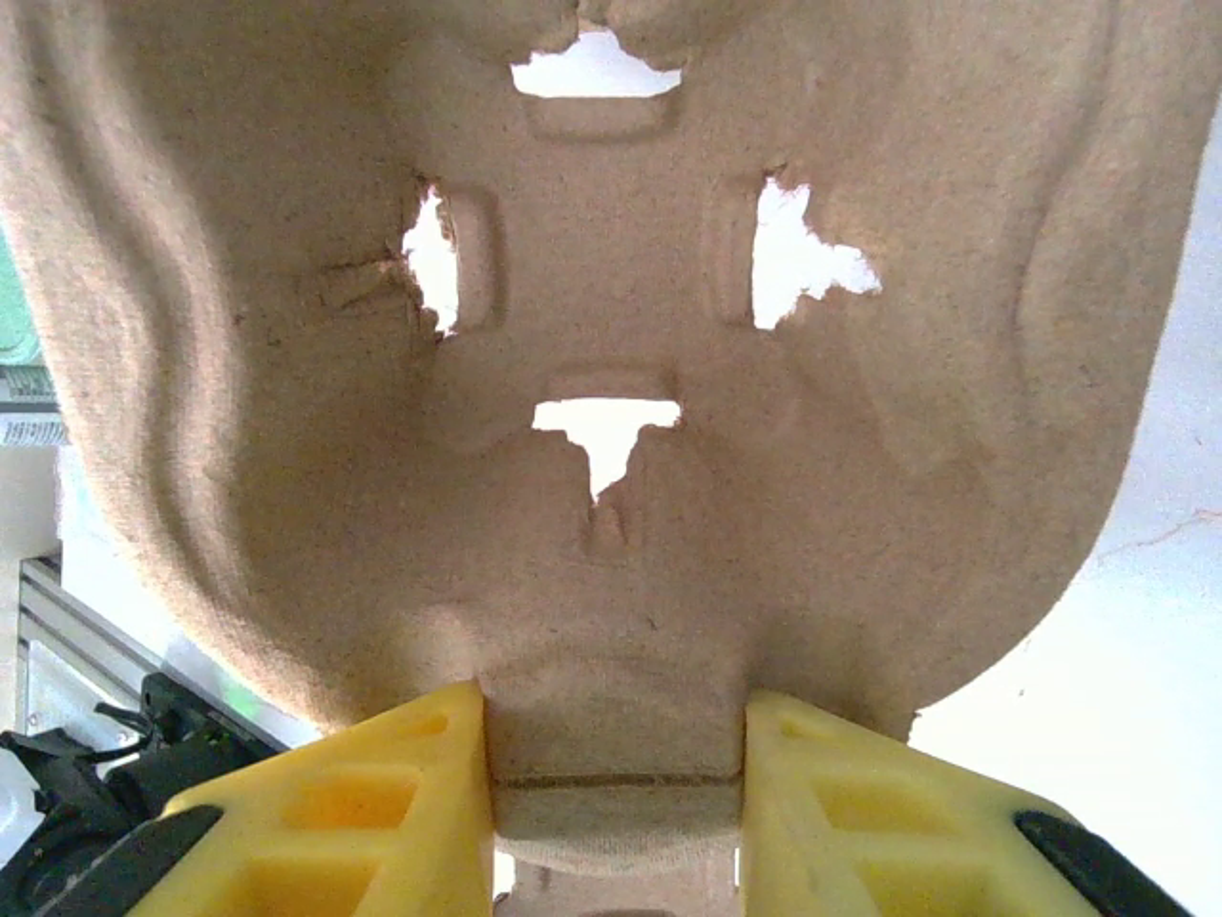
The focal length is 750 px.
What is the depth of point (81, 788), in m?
0.389
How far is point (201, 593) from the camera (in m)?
0.079
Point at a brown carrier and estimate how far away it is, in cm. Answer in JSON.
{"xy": [611, 287], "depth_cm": 10.8}
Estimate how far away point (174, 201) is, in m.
0.068
